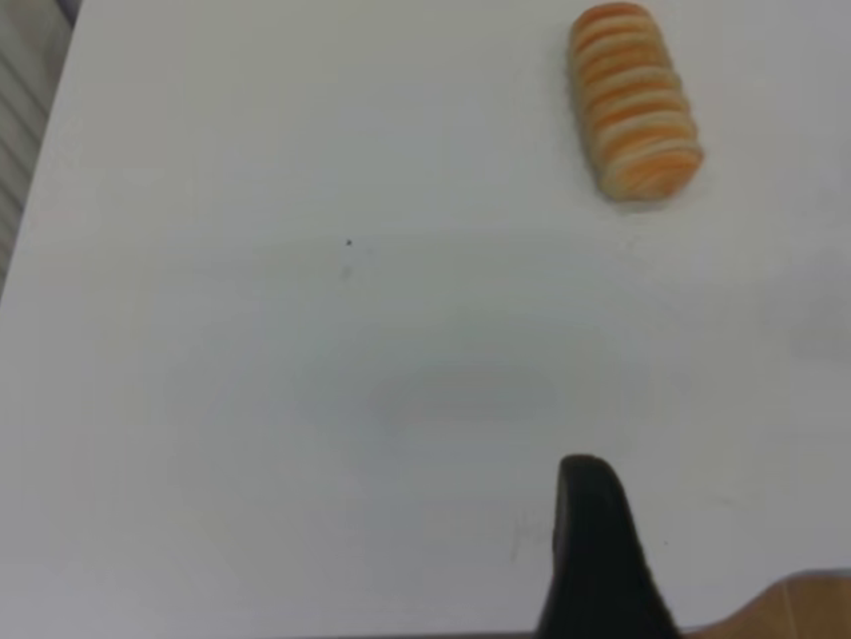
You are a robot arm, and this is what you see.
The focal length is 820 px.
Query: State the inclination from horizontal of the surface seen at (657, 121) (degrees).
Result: 3°.
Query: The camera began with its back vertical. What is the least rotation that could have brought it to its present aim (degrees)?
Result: 62°.
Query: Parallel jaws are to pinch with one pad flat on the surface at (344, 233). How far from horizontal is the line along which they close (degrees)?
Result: 90°.
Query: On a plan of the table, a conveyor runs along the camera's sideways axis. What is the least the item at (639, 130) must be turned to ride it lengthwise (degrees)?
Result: 82°.
